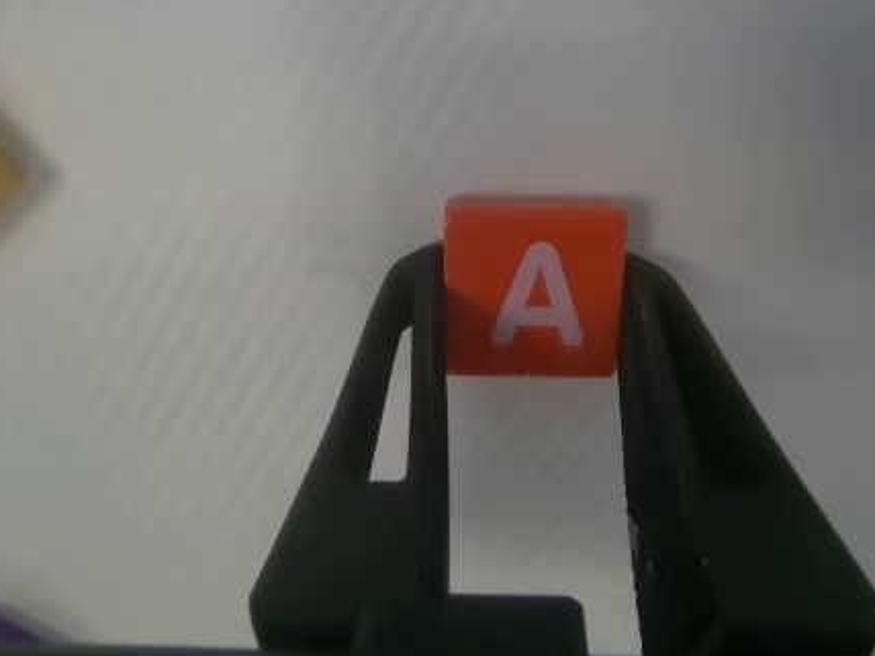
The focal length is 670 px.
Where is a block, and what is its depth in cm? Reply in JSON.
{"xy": [534, 287], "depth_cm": 11.2}
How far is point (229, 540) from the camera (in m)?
0.14
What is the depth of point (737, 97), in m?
0.12
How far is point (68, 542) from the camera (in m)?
0.14
